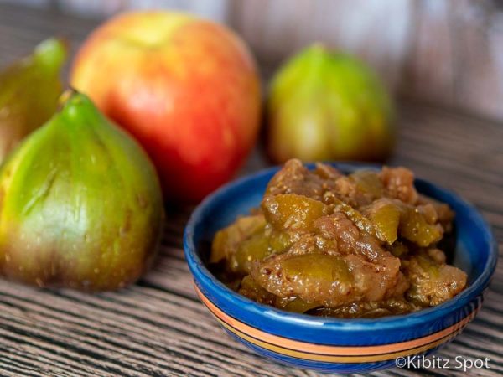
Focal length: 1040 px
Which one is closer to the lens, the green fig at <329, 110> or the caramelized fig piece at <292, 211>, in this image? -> the caramelized fig piece
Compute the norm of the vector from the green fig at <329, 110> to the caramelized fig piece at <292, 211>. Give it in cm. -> about 11.3 cm
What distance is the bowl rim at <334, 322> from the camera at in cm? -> about 30.7 cm
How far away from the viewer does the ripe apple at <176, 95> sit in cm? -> about 41.2 cm
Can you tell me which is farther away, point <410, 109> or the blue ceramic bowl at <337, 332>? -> point <410, 109>
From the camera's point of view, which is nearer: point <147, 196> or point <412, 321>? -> point <412, 321>
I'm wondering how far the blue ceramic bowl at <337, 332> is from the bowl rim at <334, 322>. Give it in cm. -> about 0.3 cm
